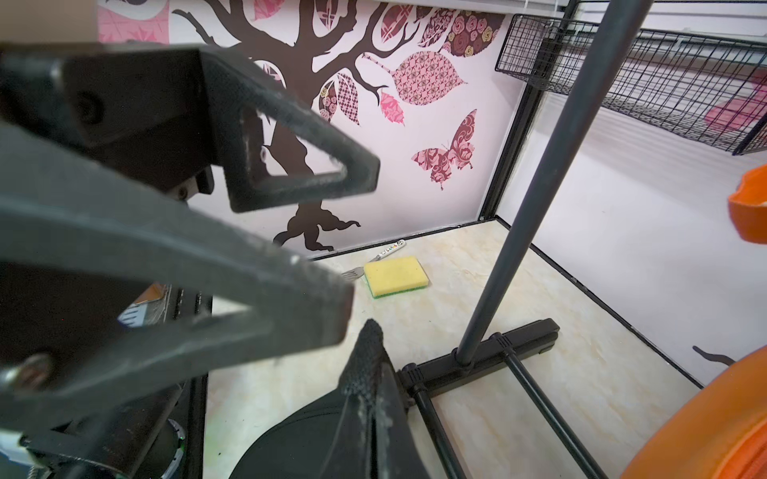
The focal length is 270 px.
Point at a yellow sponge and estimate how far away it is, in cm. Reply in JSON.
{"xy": [398, 275], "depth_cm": 53.9}
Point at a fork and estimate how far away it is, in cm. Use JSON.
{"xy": [395, 246], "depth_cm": 62.1}
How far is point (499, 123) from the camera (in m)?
0.651
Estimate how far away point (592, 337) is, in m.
0.486
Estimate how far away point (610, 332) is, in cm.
49.9
